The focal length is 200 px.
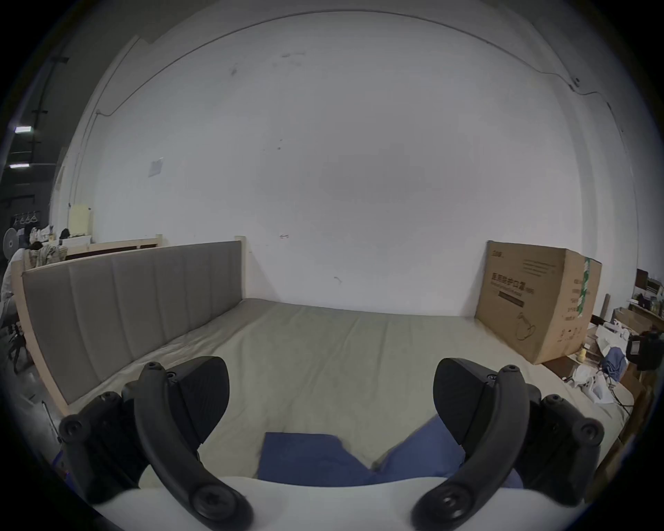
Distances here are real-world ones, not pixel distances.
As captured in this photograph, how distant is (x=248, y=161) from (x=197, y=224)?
0.570 m

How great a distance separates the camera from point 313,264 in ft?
3.688

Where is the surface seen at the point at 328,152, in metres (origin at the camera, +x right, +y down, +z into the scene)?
(-0.025, -0.653, 1.010)

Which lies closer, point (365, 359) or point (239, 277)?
point (365, 359)

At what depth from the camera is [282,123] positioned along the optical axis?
3.297 ft

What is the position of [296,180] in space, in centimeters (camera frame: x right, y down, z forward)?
(-20.5, -49.5, 105.8)

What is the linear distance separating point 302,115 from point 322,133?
20.1cm

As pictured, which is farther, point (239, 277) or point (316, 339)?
point (239, 277)

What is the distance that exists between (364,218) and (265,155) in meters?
0.728

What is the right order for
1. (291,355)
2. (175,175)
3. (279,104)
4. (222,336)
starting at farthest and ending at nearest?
(175,175) → (279,104) → (222,336) → (291,355)

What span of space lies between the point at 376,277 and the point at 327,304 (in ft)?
1.072

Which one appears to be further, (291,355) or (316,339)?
(316,339)

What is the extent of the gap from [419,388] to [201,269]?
94.0 cm

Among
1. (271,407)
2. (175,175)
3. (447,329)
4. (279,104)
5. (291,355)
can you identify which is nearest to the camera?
(271,407)

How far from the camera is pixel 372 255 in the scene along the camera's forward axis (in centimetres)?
107.9

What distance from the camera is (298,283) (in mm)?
1150

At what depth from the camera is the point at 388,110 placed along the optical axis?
2.993 feet

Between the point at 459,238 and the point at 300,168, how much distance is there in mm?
1025

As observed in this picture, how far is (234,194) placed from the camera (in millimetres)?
1109

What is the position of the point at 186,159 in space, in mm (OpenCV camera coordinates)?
(-1135, -836, 1108)

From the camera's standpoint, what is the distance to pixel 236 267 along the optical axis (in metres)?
1.045

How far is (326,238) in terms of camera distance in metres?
1.094

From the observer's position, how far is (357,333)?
2.700 ft
